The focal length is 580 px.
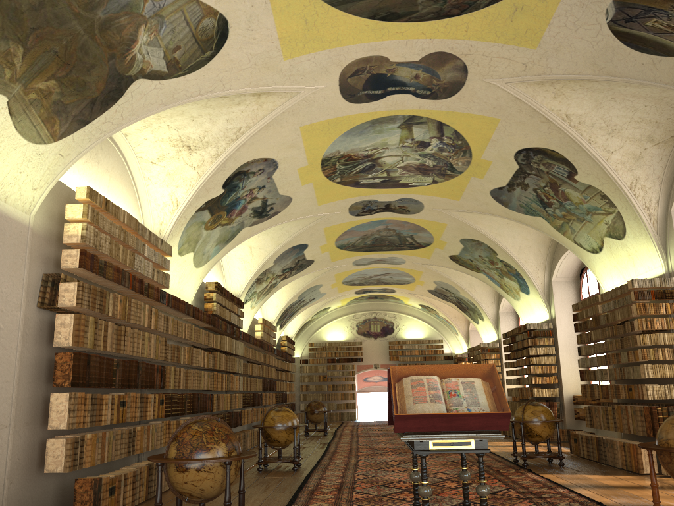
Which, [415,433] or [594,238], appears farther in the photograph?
[594,238]

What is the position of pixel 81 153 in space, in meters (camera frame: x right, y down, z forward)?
(-3.78, -1.65, 8.66)

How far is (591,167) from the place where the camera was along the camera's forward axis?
12.4m

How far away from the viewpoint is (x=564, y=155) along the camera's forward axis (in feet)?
41.3

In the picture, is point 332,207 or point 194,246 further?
point 332,207

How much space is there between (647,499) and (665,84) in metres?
6.41

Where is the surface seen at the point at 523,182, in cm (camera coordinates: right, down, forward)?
(470, -206, 1469)

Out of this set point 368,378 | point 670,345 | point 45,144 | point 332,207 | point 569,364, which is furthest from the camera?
point 368,378

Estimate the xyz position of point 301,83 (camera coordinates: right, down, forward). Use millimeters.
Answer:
(-660, -3334, 10741)

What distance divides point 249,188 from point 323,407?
1259 centimetres

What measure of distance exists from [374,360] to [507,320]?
11.7m

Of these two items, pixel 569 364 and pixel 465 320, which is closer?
pixel 569 364

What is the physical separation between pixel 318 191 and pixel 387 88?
17.5 feet

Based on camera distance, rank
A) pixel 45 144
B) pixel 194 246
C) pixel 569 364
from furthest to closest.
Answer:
pixel 569 364 > pixel 194 246 > pixel 45 144

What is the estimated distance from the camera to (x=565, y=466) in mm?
12805

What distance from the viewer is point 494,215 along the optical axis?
17502 mm

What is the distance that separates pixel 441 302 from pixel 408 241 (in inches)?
490

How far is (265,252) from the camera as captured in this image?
19831 mm

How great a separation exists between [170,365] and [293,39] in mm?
8226

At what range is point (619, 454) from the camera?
12.1 metres

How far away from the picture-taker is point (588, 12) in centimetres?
858

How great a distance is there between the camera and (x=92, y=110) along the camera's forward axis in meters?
8.30

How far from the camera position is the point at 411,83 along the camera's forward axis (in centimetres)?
1130
